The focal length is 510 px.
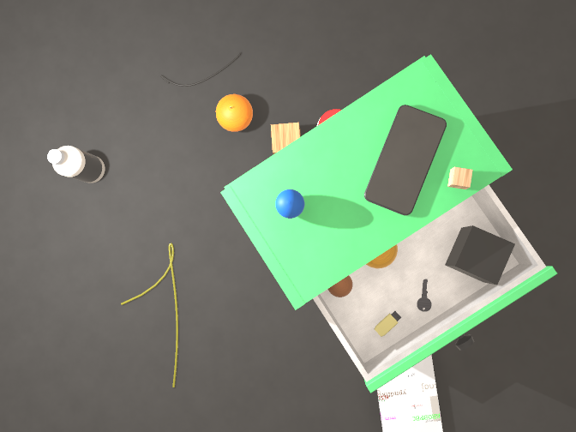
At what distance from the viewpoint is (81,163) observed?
109.2cm

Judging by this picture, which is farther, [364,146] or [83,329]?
[83,329]

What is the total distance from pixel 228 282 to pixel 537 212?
2.324 ft

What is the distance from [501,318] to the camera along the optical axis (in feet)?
3.65

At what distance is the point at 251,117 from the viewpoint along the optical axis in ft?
3.76

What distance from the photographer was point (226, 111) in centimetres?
111.7

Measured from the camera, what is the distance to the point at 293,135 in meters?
1.11

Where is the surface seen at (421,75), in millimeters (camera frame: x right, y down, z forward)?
(187, -196, 710)

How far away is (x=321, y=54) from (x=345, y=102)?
12.9cm

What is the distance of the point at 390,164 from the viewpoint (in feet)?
2.29

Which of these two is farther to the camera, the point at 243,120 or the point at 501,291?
the point at 243,120

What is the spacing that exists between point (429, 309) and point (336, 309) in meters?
0.14

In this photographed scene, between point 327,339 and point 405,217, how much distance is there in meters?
0.53

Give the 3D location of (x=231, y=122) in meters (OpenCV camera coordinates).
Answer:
(-0.125, -0.207, 1.122)

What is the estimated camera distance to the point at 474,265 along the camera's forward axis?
2.386 ft

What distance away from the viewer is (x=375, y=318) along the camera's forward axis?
796 mm

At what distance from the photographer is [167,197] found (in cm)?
119.1

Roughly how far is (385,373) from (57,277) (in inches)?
33.16

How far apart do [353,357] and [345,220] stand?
0.20 meters

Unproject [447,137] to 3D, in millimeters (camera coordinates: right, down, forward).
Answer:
(220, -108, 702)
